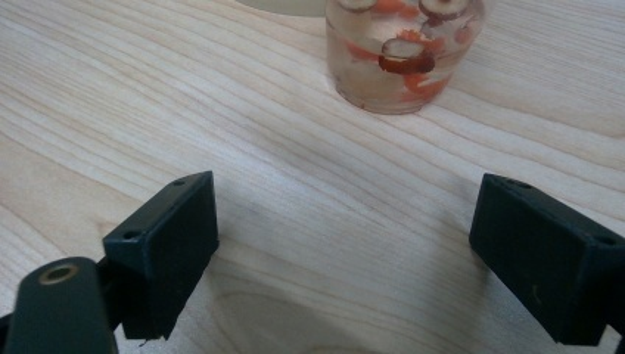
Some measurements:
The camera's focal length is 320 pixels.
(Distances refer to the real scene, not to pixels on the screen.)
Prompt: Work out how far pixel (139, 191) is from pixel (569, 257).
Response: 12.1 centimetres.

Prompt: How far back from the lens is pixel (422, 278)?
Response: 9.7 centimetres.

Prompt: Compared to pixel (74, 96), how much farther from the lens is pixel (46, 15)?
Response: 2.3 centimetres.

